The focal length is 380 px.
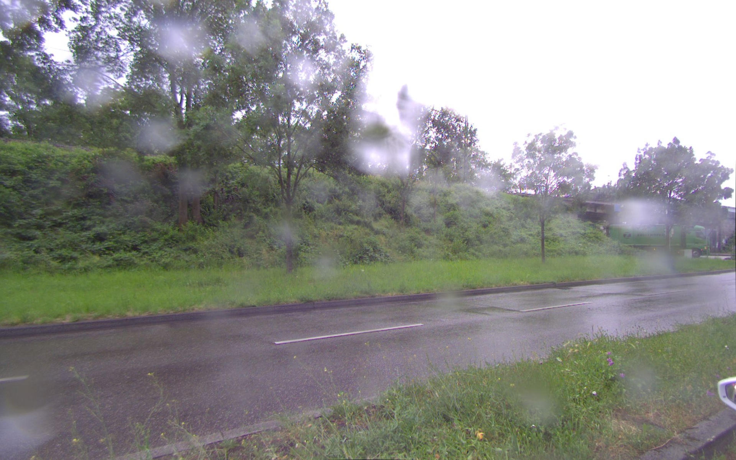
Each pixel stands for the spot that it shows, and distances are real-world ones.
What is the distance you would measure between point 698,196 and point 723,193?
423 centimetres

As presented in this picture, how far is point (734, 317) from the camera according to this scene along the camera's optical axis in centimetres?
584

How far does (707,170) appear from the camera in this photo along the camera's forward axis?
2695 centimetres

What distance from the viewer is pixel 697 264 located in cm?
2270

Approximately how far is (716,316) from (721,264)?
24404mm

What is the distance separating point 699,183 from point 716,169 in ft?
12.8

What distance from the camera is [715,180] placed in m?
26.5

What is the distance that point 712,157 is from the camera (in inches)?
1024

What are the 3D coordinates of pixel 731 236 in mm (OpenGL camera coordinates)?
(65062, -663, -67962)

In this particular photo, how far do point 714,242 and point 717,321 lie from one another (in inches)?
3277

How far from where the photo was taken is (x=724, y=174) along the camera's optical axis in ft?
86.4

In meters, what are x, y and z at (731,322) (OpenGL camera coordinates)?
(5.28, -1.26, -5.52)

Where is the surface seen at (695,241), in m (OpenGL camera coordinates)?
(37.83, -0.95, -43.97)

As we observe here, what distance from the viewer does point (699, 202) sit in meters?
25.8

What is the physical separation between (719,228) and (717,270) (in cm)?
6067

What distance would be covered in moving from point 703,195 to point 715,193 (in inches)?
25.6

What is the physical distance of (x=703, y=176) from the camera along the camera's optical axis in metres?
26.1

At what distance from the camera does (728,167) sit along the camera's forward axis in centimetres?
2610
